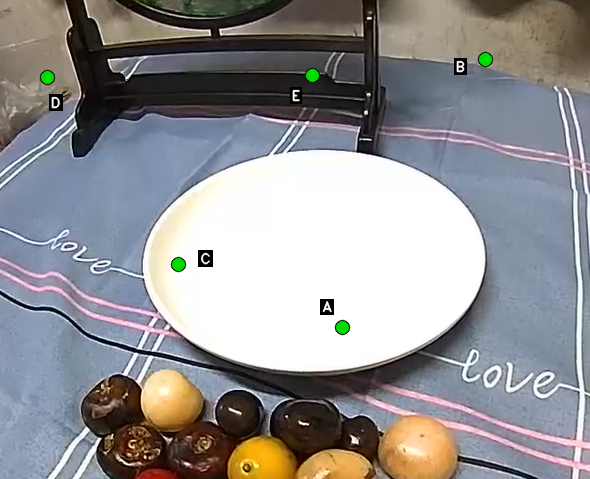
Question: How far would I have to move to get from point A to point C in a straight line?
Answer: 0.142 m.

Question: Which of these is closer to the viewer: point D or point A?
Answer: Point A.

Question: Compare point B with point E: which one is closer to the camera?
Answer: Point E.

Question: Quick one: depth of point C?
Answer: 0.439 m.

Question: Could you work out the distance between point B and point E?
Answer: 0.723 m.

